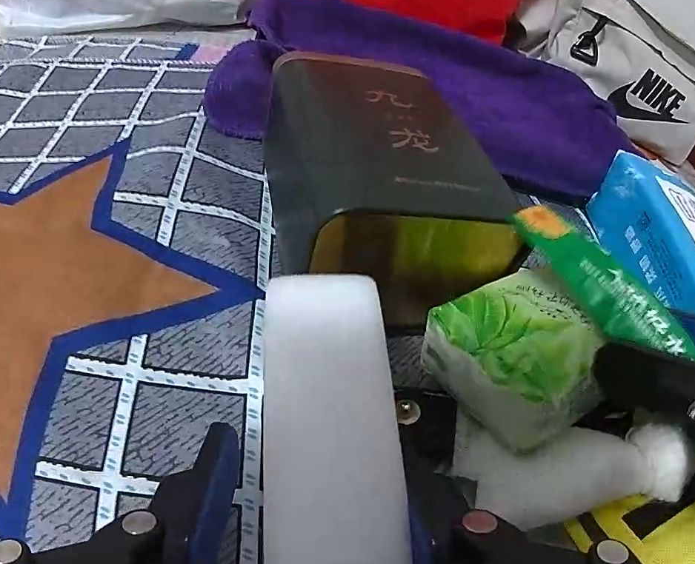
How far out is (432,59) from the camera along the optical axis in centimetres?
39.7

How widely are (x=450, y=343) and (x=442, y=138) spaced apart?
0.078 metres

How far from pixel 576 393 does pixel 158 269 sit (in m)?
0.154

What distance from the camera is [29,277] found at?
5.81 inches

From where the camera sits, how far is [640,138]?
46.5cm

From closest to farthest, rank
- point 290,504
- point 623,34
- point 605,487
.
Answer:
point 290,504 → point 605,487 → point 623,34

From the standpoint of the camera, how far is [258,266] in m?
0.180

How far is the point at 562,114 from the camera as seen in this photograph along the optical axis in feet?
1.298

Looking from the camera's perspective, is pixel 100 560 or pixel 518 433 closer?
pixel 100 560

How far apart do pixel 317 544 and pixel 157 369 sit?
3.58 inches

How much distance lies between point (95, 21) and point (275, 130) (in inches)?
10.39

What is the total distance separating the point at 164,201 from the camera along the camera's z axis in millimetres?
186

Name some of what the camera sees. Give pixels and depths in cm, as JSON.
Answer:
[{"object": "white foam block", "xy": [330, 437], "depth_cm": 8.9}]

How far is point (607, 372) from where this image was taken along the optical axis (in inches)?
4.88

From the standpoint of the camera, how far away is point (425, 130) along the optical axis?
0.545ft

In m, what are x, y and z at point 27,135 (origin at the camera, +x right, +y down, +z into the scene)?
(-0.181, -0.090, 0.206)

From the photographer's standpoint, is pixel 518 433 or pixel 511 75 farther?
pixel 511 75

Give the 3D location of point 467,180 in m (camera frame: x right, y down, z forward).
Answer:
(0.041, -0.035, 0.150)
